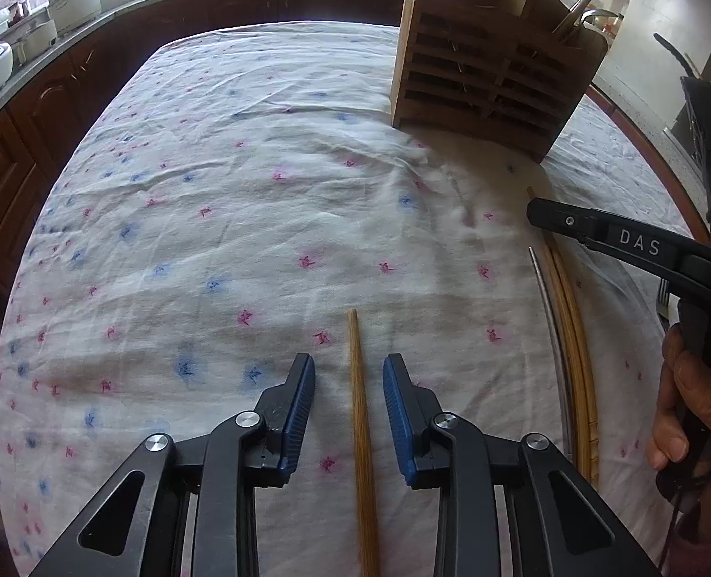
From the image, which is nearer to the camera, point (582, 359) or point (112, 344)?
point (112, 344)

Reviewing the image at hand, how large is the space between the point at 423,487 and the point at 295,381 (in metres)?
0.05

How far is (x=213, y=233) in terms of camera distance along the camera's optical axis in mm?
150

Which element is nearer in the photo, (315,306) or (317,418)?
(317,418)

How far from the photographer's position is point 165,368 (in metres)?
0.12

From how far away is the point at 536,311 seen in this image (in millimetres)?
152

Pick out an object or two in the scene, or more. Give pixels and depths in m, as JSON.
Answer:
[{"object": "single wooden chopstick", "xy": [361, 432], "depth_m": 0.115}, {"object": "cloth-covered counter", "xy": [261, 207], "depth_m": 0.161}]

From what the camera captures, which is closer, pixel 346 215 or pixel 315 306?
pixel 315 306

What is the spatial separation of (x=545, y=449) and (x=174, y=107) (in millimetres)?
332

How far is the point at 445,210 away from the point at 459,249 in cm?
2.8

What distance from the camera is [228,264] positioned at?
0.468 feet

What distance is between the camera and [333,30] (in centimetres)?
32.4

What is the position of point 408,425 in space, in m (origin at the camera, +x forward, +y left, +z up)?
(0.079, -0.015, -0.038)

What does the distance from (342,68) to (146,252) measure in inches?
10.09

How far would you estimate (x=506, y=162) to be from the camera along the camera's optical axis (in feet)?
0.69

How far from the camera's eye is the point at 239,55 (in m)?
0.27

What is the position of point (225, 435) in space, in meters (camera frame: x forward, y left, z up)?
(0.069, 0.034, -0.039)

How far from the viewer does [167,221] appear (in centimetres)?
15.1
